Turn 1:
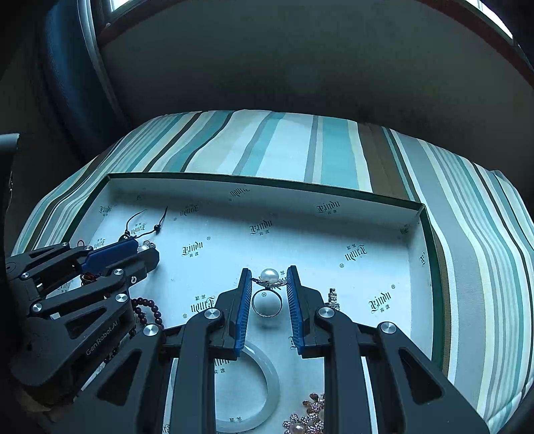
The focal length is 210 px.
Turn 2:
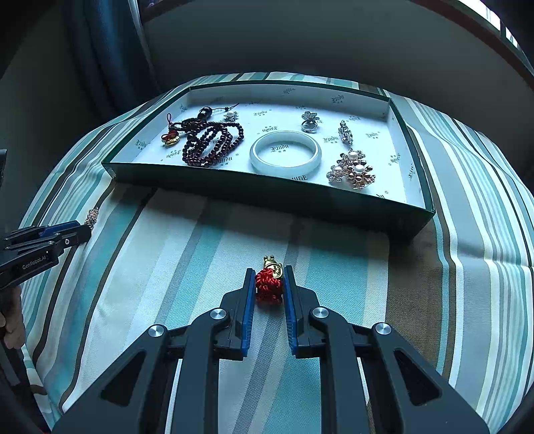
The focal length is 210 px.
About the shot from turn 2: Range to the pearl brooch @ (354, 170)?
15.4 centimetres
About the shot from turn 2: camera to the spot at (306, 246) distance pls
14.1 centimetres
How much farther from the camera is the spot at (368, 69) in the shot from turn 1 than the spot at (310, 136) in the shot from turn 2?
16.7 centimetres
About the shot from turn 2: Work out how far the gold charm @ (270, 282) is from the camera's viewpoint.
11.3 centimetres
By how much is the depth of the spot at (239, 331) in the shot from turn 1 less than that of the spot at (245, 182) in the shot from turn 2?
6.6 centimetres
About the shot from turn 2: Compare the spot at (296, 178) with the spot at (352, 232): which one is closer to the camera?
the spot at (352, 232)
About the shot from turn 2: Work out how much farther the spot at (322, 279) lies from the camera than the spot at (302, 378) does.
3.4 centimetres
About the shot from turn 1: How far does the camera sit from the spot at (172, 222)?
17.7 centimetres
